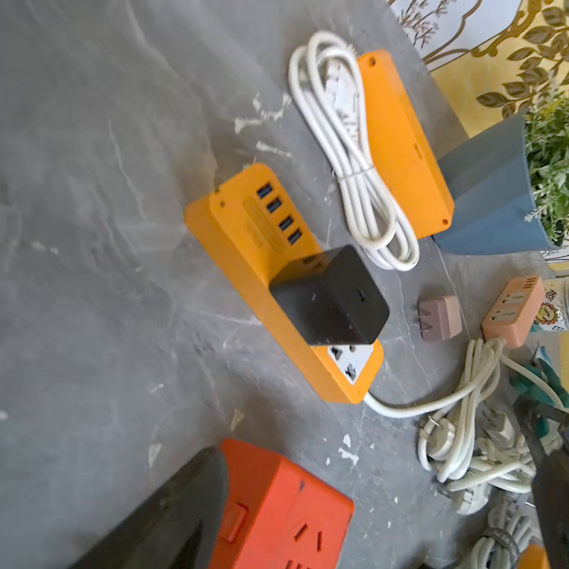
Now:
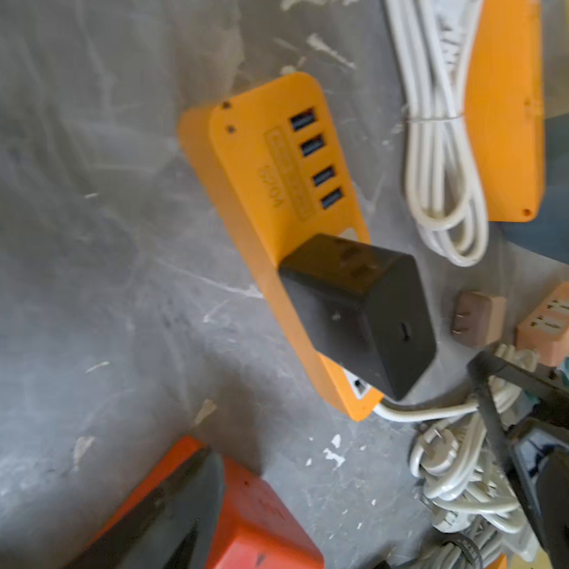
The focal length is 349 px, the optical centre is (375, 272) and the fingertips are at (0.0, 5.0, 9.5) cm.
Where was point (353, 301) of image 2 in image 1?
[319, 280]
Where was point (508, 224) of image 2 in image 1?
[438, 237]
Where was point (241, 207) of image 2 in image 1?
[236, 250]
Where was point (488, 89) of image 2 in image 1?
[385, 146]
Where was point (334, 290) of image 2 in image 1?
[306, 280]
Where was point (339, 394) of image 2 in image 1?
[335, 381]
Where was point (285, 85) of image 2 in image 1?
[248, 173]
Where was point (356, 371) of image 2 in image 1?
[337, 338]
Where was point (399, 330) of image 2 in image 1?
[356, 294]
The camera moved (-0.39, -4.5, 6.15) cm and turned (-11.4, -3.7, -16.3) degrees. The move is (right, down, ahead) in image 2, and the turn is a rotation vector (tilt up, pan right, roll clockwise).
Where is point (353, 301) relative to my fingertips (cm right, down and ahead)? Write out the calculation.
Same point in image 1: (319, 280)
Lens distortion: small
Corrected for the turn = (319, 280) rotated by (11.4, 3.7, 16.3) degrees = (351, 198)
Shift in y = 198 - 301 = -103 px
Pixels from centre = 198 - 272 = -74 px
Depth = (focal length * move down - pixels from centre * move ahead) / shift = (349 * (-4.5) - (-74) * 6.15) / (-103) = (-1570.5 - (-455.1)) / (-103) = -1115.4 / (-103) = 10.8 cm
Right of the camera = (x - centre x) * depth / focal length = (353 - 375) * 10.8 / 349 = -0.7 cm
Down from the camera = (y - centre y) * depth / focal length = (301 - 272) * 10.8 / 349 = 0.9 cm
From the fingertips = (right, down, depth) - fingertips = (-0.7, 0.9, 10.8) - (0.0, 5.0, 9.5) = (-0.7, -4.1, 1.3) cm
Between the fingers? no
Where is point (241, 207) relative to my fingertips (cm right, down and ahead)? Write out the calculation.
Same point in image 1: (236, 250)
Lens distortion: small
Corrected for the turn = (236, 250) rotated by (11.4, 3.7, 16.3) degrees = (278, 144)
Shift in y = 144 - 207 = -63 px
Pixels from centre = 144 - 272 = -128 px
Depth = (focal length * move down - pixels from centre * move ahead) / shift = (349 * (-4.5) - (-128) * 6.15) / (-63) = (-1570.5 - (-787.2)) / (-63) = -783.3 / (-63) = 12.4 cm
Right of the camera: about -4.8 cm
Down from the camera: about -2.1 cm
From the fingertips = (right, down, depth) - fingertips = (-4.8, -2.1, 12.4) - (0.0, 5.0, 9.5) = (-4.8, -7.1, 2.9) cm
Between the fingers? no
